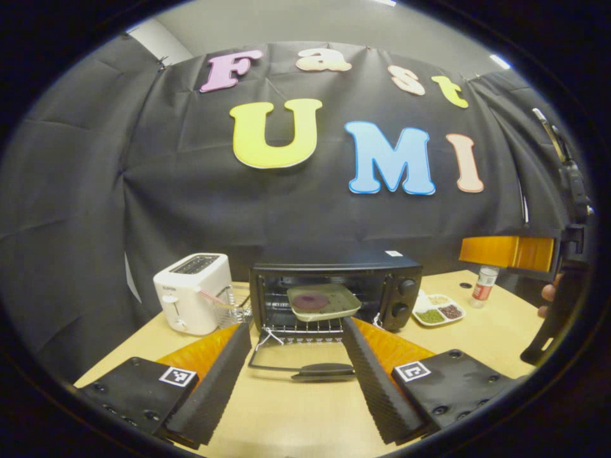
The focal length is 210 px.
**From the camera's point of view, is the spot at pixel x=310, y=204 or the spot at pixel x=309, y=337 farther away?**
the spot at pixel x=310, y=204

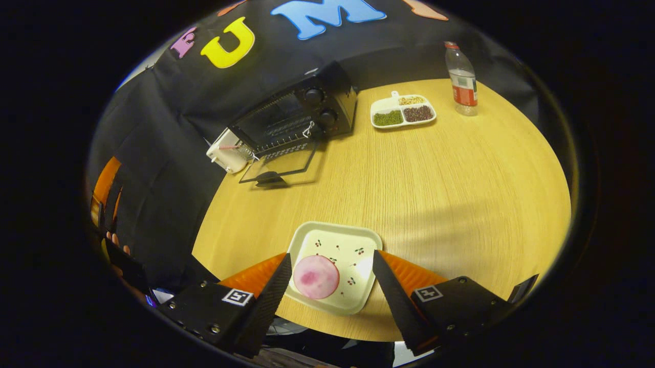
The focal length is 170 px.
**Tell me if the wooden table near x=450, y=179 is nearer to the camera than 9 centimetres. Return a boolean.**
false

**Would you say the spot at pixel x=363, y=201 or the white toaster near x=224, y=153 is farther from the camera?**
the white toaster near x=224, y=153

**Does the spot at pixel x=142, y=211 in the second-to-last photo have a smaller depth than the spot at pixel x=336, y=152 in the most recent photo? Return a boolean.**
false

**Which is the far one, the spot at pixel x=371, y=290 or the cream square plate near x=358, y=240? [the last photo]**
the cream square plate near x=358, y=240

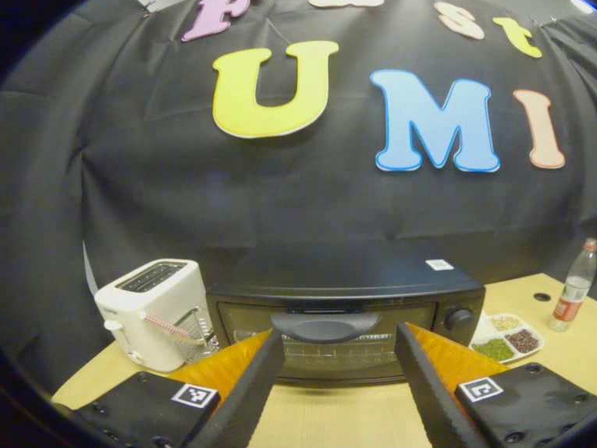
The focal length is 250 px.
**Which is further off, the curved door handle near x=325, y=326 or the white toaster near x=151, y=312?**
the white toaster

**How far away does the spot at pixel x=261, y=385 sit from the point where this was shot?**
roughly 9.6 centimetres

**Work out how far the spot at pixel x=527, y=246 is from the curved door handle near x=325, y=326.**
roughly 73.9 centimetres

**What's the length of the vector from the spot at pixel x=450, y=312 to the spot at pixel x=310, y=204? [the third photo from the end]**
roughly 60.6 centimetres

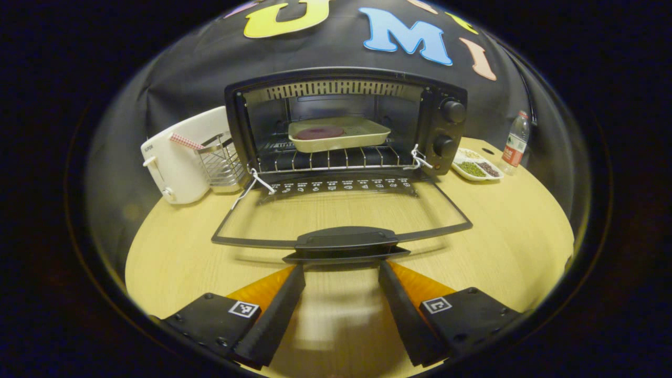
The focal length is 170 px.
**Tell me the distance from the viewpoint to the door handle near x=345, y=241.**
roughly 13.8 centimetres

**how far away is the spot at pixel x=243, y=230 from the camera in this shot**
roughly 20.8 centimetres

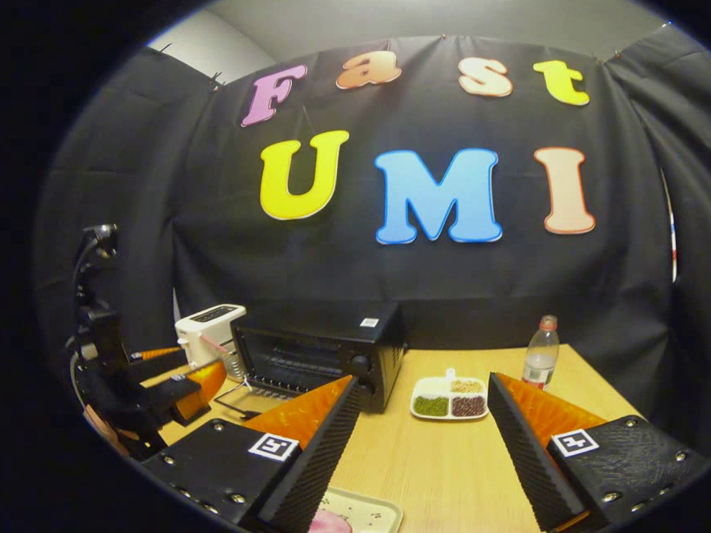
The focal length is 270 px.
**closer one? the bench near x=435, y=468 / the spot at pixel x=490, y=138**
the bench near x=435, y=468

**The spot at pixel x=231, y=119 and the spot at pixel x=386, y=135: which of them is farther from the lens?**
the spot at pixel x=231, y=119

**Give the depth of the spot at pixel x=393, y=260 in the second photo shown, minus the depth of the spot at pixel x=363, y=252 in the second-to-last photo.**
-2.3 centimetres

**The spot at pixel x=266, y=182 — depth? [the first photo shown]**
roughly 67.9 centimetres

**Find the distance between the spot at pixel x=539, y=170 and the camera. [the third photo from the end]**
roughly 49.3 centimetres

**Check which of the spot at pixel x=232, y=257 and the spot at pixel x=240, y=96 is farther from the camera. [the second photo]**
the spot at pixel x=240, y=96

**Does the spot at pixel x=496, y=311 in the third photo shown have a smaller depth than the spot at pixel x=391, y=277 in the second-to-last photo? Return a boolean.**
false

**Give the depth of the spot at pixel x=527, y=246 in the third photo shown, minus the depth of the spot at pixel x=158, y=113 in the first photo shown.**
-8.0 centimetres

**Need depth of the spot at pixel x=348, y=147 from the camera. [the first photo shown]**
roughly 68.1 centimetres

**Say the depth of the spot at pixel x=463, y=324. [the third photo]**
roughly 23.6 centimetres

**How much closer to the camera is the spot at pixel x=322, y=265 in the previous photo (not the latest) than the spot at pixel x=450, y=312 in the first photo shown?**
25.6 centimetres

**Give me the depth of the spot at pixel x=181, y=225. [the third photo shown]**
roughly 65.0 centimetres

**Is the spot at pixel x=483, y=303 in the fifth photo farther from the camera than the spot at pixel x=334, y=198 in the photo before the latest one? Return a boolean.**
true

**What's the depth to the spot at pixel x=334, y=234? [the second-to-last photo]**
roughly 14.9 centimetres

